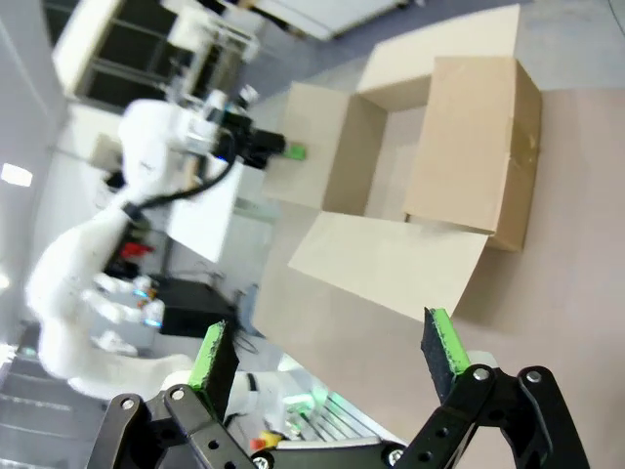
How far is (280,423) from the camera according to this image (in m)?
0.87

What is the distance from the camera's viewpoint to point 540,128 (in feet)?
1.42

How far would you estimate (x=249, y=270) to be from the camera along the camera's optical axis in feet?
9.48

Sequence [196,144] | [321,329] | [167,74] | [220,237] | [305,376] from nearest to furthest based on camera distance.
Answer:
1. [196,144]
2. [321,329]
3. [305,376]
4. [220,237]
5. [167,74]

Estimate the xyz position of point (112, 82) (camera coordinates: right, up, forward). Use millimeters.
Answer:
(-2866, 2280, 4157)

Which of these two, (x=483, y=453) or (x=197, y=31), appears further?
(x=197, y=31)

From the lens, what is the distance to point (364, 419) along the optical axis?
2.468 feet

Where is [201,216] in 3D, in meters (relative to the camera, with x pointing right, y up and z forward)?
(-0.563, 0.130, 1.730)

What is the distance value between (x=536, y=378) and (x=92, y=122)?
17.777 feet

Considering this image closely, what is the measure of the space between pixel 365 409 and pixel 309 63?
9.707 feet

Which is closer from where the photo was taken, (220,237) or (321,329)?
(321,329)

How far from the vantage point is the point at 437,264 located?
428 mm

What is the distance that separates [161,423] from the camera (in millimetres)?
91

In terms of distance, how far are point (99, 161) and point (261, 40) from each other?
2.74 meters

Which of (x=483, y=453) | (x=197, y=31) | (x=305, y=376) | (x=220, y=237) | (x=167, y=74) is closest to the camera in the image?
(x=483, y=453)

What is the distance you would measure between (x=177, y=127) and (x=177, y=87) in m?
3.88

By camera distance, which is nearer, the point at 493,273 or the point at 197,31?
the point at 493,273

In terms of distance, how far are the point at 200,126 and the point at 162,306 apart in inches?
84.70

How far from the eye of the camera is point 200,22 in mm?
3482

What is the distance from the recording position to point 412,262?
462mm

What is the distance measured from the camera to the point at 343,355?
2.229ft

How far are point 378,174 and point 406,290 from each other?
31.9 cm

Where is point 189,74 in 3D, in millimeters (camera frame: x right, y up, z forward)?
(-1445, 1961, 3677)
